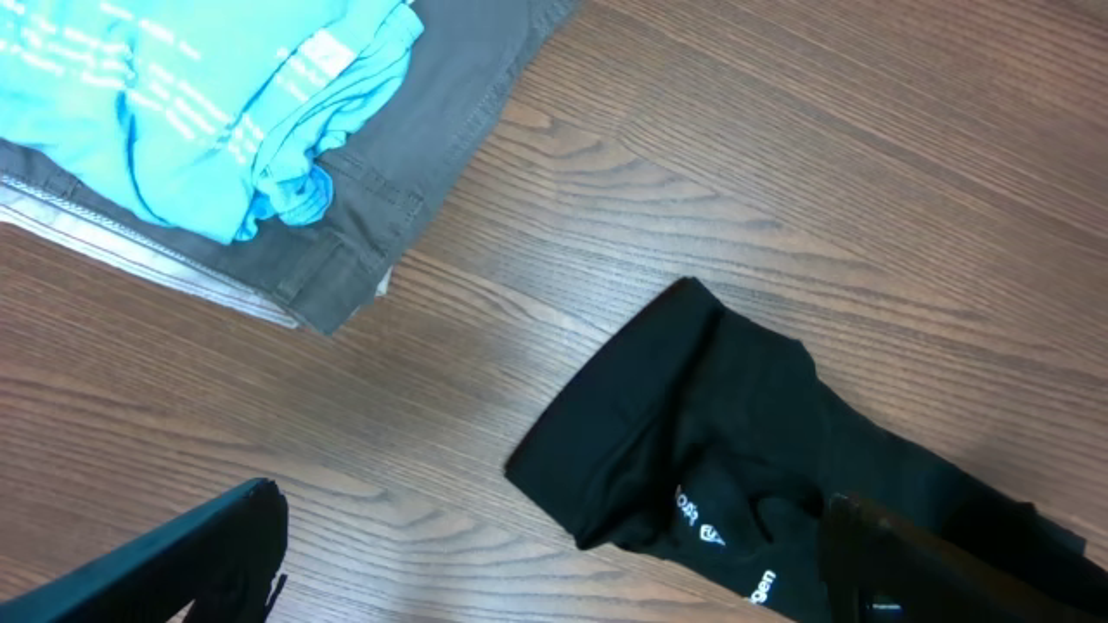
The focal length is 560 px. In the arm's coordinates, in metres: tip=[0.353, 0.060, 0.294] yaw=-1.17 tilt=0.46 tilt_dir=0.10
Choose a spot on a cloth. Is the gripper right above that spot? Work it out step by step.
Cloth: pixel (686, 457)
Going straight down, the gripper lands at: (492, 351)
Gap right in the image ≈ 0.139 m
Gap up in the image ≈ -0.076 m
Image right, in the arm's axes = (cos(yaw), sin(yaw)) = (cos(-1.17), sin(-1.17)) = (0.390, -0.921)
Image up, in the arm's axes = (-sin(yaw), cos(yaw)) = (0.921, 0.390)
Move = gap right × image right + gap up × image up = 0.139 × (0.390, -0.921) + (-0.076) × (0.921, 0.390) = (-0.016, -0.158) m
Goal = tip + move = (0.353, 0.060) + (-0.016, -0.158) = (0.337, -0.098) m
Distance to move = √((-0.016)² + (-0.158)²) = 0.159 m
Lined up (within 0.02 m)? 0.159 ≥ 0.02, so no
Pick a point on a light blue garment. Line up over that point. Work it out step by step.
Light blue garment: pixel (186, 101)
Going straight down, the gripper lands at: (492, 351)
Gap right in the image ≈ -0.156 m
Gap up in the image ≈ 0.134 m
Image right, in the arm's axes = (cos(yaw), sin(yaw)) = (cos(-1.17), sin(-1.17)) = (0.390, -0.921)
Image up, in the arm's axes = (-sin(yaw), cos(yaw)) = (0.921, 0.390)
Move = gap right × image right + gap up × image up = -0.156 × (0.390, -0.921) + 0.134 × (0.921, 0.390) = (0.063, 0.196) m
Goal = tip + move = (0.353, 0.060) + (0.063, 0.196) = (0.416, 0.256) m
Distance to move = √(0.063² + 0.196²) = 0.206 m
Lined up before the move (within 0.02 m)? 0.206 ≥ 0.02, so no
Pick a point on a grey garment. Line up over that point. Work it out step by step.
Grey garment: pixel (314, 267)
Going straight down, the gripper lands at: (492, 351)
Gap right in the image ≈ -0.099 m
Gap up in the image ≈ 0.053 m
Image right, in the arm's axes = (cos(yaw), sin(yaw)) = (cos(-1.17), sin(-1.17)) = (0.390, -0.921)
Image up, in the arm's axes = (-sin(yaw), cos(yaw)) = (0.921, 0.390)
Move = gap right × image right + gap up × image up = -0.099 × (0.390, -0.921) + 0.053 × (0.921, 0.390) = (0.010, 0.112) m
Goal = tip + move = (0.353, 0.060) + (0.010, 0.112) = (0.363, 0.172) m
Distance to move = √(0.010² + 0.112²) = 0.112 m
Lined up before the move (within 0.02 m)? 0.112 ≥ 0.02, so no
